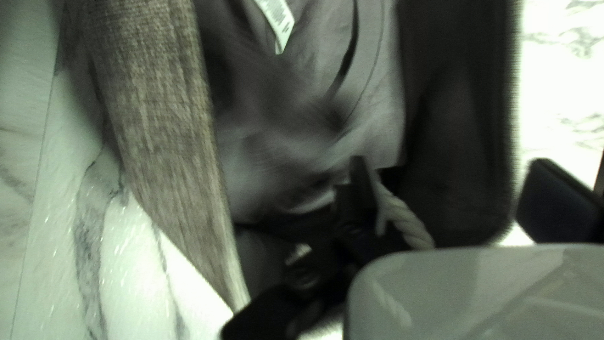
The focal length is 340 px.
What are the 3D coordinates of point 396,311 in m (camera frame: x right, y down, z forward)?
(0.018, 0.026, 0.066)

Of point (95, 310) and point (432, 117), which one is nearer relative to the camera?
point (95, 310)

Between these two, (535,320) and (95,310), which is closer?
(535,320)

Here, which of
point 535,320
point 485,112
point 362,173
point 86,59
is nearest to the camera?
point 535,320

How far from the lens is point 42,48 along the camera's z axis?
18.5 cm

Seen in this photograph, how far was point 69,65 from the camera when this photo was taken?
19.2 cm

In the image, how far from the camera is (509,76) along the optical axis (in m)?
0.198

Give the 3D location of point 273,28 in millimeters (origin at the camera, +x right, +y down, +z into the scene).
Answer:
(-18, -88, 199)

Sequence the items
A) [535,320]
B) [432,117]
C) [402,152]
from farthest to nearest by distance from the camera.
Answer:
1. [402,152]
2. [432,117]
3. [535,320]

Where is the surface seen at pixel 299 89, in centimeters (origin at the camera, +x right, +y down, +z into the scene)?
(-0.2, -6.1, 23.4)

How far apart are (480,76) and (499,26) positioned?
0.030m

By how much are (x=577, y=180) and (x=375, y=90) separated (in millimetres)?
158

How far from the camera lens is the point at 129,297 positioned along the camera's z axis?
228mm

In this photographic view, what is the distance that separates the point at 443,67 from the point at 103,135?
22.8 cm

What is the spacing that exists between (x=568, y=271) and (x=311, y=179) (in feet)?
0.645

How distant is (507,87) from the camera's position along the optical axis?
7.88 inches

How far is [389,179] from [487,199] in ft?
0.256

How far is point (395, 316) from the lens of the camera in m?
0.065

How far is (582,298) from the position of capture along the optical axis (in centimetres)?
6.6

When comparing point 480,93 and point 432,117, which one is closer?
point 480,93

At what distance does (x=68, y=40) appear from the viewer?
190 millimetres

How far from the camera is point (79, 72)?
0.194 meters
